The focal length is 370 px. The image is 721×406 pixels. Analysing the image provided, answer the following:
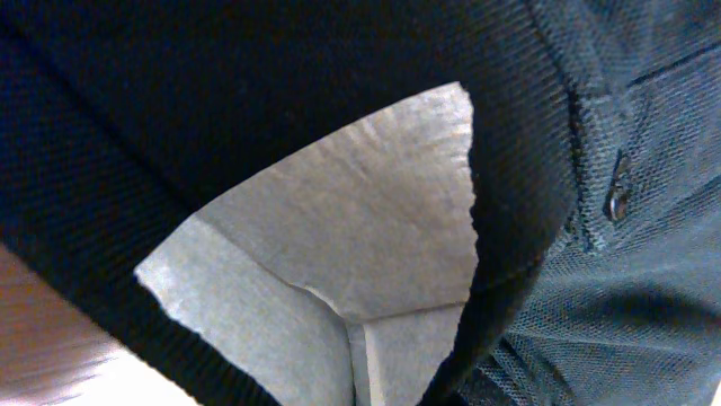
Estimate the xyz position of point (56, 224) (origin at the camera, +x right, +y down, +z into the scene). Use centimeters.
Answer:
(-6.5, 0.5, 7.7)

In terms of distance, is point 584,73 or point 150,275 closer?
point 150,275

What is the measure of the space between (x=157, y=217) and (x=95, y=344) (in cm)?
3.0

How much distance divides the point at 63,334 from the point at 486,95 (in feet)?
0.376

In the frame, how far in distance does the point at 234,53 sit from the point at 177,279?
55mm

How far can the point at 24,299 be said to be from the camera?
6.9cm

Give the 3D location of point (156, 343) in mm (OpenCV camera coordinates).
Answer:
(-43, 29, 76)

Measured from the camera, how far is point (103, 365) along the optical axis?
0.079 meters

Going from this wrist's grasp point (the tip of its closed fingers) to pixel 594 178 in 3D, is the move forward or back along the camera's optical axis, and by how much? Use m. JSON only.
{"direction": "forward", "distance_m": 0.024}

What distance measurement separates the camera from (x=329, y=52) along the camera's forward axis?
9.1 cm

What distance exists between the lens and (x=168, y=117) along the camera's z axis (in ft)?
0.286

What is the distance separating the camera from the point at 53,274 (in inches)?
3.02

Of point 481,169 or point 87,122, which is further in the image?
point 481,169

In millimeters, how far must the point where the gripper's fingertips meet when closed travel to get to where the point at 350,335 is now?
17

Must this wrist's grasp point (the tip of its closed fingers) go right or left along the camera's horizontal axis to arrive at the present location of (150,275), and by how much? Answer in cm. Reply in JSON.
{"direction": "left", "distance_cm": 4.8}

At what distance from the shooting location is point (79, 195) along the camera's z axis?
79mm

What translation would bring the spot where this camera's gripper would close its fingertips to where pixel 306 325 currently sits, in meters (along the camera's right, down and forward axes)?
(-0.015, 0.000, 0.007)

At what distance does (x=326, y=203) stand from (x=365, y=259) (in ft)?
0.065

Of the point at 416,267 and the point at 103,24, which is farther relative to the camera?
the point at 416,267

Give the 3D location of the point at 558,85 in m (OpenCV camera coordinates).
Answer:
(0.058, -0.035, 0.109)

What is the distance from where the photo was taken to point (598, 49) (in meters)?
0.113

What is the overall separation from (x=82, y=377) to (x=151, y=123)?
5.8 centimetres

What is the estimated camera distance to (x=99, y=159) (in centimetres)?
8.2

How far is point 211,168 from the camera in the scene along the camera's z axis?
9.1cm
